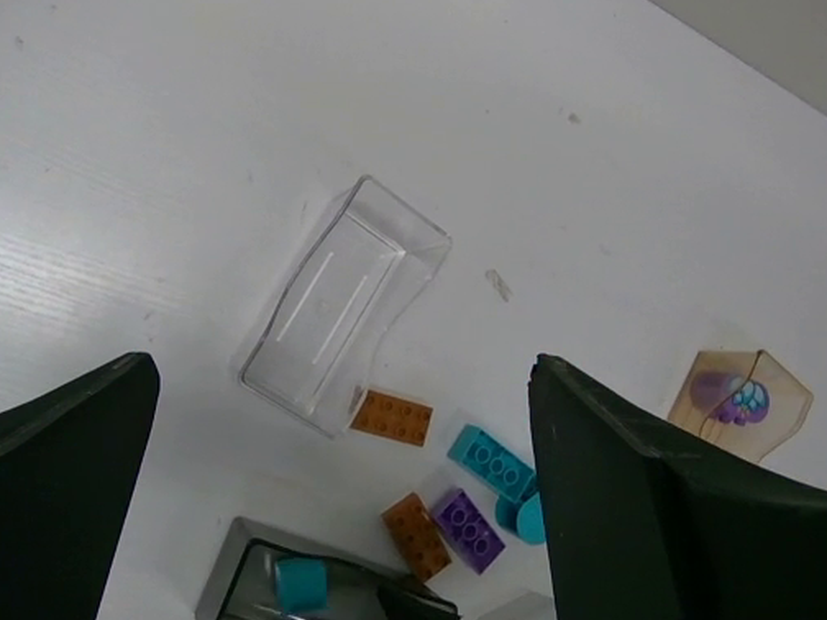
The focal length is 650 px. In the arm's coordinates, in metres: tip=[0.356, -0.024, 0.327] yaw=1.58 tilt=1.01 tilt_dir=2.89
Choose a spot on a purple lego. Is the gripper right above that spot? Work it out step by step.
Purple lego: pixel (463, 525)
Going straight down, the gripper lands at: (175, 352)
Gap right in the picture ≈ 0.216 m
Gap up in the picture ≈ -0.133 m
Picture right, in the arm's axes = (cos(yaw), sin(yaw)) = (cos(1.58), sin(1.58)) = (-0.009, 1.000)
Picture up, in the arm's axes = (-sin(yaw), cos(yaw)) = (-1.000, -0.009)
Move = gap right × picture right + gap up × picture up = 0.216 × (-0.009, 1.000) + (-0.133) × (-1.000, -0.009) = (0.131, 0.217) m
New position = tip + move = (0.356, -0.024) + (0.131, 0.217) = (0.487, 0.193) m
Length of the move = √(0.131² + 0.217²) = 0.253 m
Lined up (within 0.02 m)? 0.253 ≥ 0.02, so no
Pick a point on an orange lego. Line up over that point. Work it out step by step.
Orange lego: pixel (409, 522)
Going straight down, the gripper lands at: (175, 352)
Gap right in the picture ≈ 0.175 m
Gap up in the picture ≈ -0.130 m
Picture right, in the arm's axes = (cos(yaw), sin(yaw)) = (cos(1.58), sin(1.58)) = (-0.009, 1.000)
Picture up, in the arm's axes = (-sin(yaw), cos(yaw)) = (-1.000, -0.009)
Move = gap right × picture right + gap up × picture up = 0.175 × (-0.009, 1.000) + (-0.130) × (-1.000, -0.009) = (0.128, 0.176) m
New position = tip + move = (0.356, -0.024) + (0.128, 0.176) = (0.484, 0.152) m
Length of the move = √(0.128² + 0.176²) = 0.218 m
Lined up already (within 0.02 m)? 0.218 ≥ 0.02, so no
